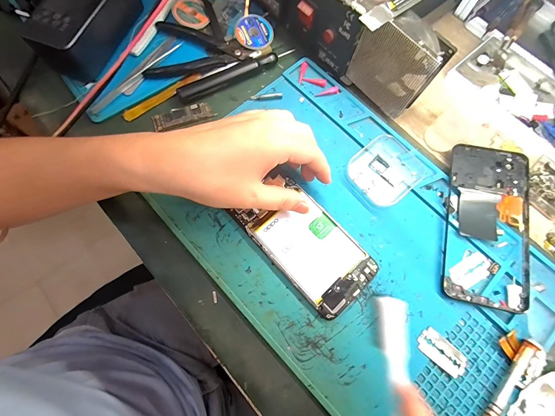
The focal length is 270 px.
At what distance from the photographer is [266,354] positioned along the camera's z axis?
238mm

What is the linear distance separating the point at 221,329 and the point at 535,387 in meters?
0.275

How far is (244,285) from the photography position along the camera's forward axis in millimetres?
252

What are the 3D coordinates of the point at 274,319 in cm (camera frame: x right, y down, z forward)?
(-0.2, 10.0, 24.4)

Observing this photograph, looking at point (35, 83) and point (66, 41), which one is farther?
point (35, 83)

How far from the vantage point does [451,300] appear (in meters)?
0.257

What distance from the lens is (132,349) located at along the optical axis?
386mm

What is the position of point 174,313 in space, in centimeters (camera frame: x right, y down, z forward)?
(-16.2, 16.5, 43.1)

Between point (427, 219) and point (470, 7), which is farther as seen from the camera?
point (470, 7)

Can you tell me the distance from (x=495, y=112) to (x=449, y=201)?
138mm

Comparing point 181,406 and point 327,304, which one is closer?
point 327,304

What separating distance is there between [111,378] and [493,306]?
1.341 ft

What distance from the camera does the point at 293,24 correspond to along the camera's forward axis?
1.064 ft

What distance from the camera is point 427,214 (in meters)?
0.282

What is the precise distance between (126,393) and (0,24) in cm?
48.0

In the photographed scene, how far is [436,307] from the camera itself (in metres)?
0.254

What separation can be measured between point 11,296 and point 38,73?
3.397ft

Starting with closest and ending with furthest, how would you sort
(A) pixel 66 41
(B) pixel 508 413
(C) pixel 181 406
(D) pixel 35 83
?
(B) pixel 508 413 < (A) pixel 66 41 < (D) pixel 35 83 < (C) pixel 181 406

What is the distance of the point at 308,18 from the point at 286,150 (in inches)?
7.22

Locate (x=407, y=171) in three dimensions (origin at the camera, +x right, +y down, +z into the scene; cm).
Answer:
(13.8, -3.9, 29.1)

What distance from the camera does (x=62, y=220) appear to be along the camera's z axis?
37.14 inches

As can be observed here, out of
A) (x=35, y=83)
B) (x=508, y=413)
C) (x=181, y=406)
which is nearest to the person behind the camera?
(x=508, y=413)

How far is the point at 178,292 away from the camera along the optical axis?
0.823 ft
